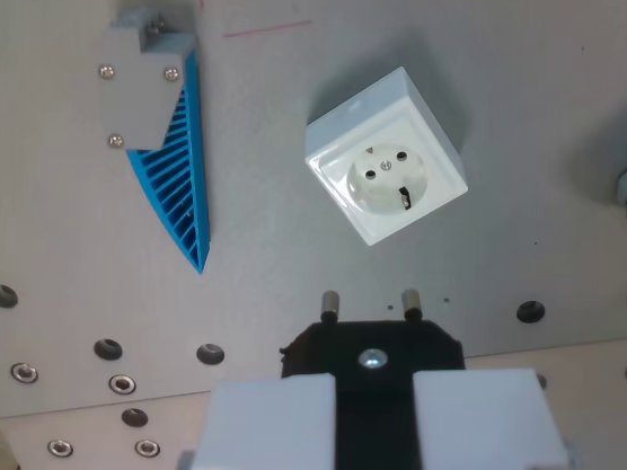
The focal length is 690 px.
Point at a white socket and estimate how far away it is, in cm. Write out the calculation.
Position in the image: (381, 153)
Endpoints: (346, 102), (419, 216)
Size in pixels = sqrt((419 - 346)^2 + (216 - 102)^2) = 135 px
Real size ≈ 7.0 cm
Depth = focal length * real size / size in pixels = 690 * 7.0 / 135 = 35.8 cm
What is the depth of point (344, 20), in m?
0.348
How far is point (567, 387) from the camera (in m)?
0.472
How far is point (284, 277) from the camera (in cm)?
42.1
